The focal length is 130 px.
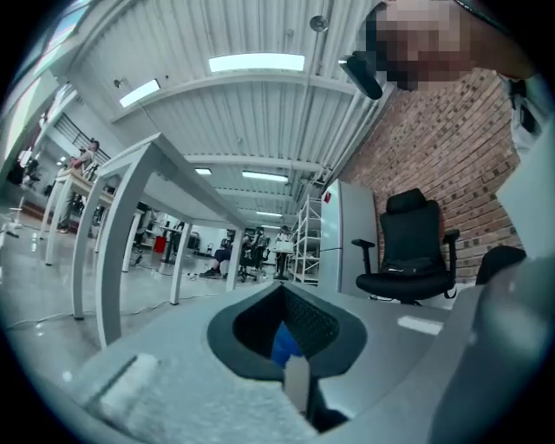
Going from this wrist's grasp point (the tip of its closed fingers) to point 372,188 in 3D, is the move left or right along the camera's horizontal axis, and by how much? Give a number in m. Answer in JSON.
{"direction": "right", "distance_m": 1.276}

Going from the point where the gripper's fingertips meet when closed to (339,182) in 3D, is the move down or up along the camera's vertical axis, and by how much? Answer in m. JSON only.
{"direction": "up", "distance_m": 0.485}

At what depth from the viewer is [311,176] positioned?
3643 millimetres

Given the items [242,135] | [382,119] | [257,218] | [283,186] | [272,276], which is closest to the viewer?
[382,119]

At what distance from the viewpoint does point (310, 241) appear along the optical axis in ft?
9.137

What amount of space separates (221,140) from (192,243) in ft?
17.468

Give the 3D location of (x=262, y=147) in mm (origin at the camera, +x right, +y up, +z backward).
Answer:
(-415, 1658, -2866)

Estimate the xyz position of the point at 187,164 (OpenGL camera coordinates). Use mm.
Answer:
(-294, 171, -351)

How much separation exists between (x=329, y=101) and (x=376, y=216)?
194.0 centimetres

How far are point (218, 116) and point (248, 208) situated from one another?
11.665ft

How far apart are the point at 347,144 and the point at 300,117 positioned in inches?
36.97

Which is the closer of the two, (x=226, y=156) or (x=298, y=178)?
(x=226, y=156)

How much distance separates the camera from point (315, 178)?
10.877 feet

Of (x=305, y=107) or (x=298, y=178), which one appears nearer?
(x=305, y=107)

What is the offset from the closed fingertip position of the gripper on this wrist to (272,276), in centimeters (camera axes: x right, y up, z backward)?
(-20.7, -155.7, -332.7)

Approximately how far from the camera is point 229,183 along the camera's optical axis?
4.497 m

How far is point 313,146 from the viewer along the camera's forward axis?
2.640 meters

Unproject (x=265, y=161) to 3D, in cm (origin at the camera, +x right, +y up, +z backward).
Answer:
(-34.9, 139.2, -308.0)

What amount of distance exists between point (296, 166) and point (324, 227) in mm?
1985

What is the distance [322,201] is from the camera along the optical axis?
6.136 feet

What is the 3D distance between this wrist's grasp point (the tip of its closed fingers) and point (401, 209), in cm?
128.6

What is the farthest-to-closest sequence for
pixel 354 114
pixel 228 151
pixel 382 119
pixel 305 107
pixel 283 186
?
pixel 283 186 > pixel 228 151 > pixel 305 107 > pixel 354 114 > pixel 382 119

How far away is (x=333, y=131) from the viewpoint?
85.82 inches

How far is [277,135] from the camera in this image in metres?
2.481

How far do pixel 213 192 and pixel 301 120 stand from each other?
7.470 ft

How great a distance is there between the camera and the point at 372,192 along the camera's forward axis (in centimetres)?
151.3

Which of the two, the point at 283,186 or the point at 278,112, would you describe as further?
the point at 283,186
